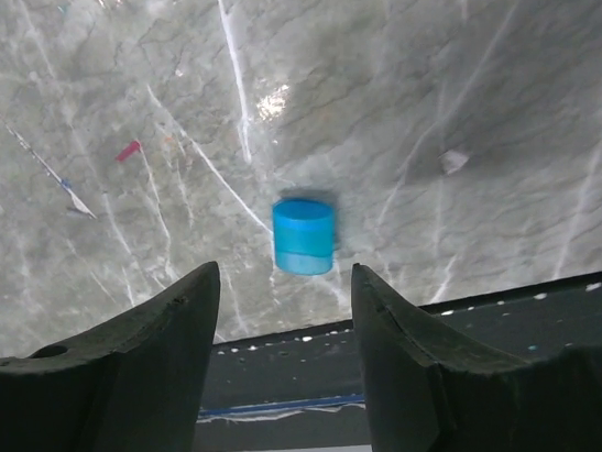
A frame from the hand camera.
Give the depth of the point at (192,190) relative to the camera. Roughly is fine.
20 centimetres
At what distance from the camera does the point at (266,35) appear? Roughly is fine.
15 centimetres
Distance to the point at (422,308) exceeds distance to the bright blue cap at (304,235) by how much? Roughly is fine.
3 centimetres
Taking depth into account, what's the distance between the point at (422,308) and the bright blue cap at (304,235)? Roughly is fine.
8 centimetres
Find the depth of the point at (387,130). Roughly is fine.
16 centimetres
Could you figure out which of the point at (571,52) and the point at (281,448) is farther away?
the point at (281,448)
